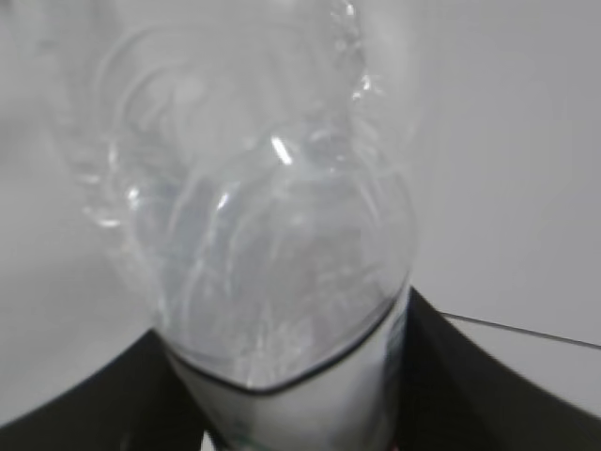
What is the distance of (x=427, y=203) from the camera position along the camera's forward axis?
327 mm

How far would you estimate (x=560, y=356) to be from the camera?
0.29 metres

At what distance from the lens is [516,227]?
296 mm

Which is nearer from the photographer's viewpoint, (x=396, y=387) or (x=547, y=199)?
(x=396, y=387)

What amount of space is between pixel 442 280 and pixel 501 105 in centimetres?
12.5

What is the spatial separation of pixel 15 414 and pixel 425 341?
21.5 centimetres

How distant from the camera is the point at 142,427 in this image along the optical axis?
6.3 centimetres

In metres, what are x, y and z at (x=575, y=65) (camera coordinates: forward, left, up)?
(0.266, -0.156, 0.082)

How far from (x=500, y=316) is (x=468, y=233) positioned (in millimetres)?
59

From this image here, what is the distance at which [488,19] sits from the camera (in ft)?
0.94

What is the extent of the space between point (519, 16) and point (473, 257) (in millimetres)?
153

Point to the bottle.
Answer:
(271, 255)

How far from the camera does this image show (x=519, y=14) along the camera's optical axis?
277 mm

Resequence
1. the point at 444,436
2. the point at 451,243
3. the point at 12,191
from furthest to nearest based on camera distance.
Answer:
the point at 451,243 → the point at 12,191 → the point at 444,436

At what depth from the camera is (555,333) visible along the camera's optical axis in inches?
11.53

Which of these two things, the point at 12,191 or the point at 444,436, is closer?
the point at 444,436

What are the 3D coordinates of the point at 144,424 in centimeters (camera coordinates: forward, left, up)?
(6.4, 2.2, -3.0)

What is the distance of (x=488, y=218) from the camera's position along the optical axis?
305mm
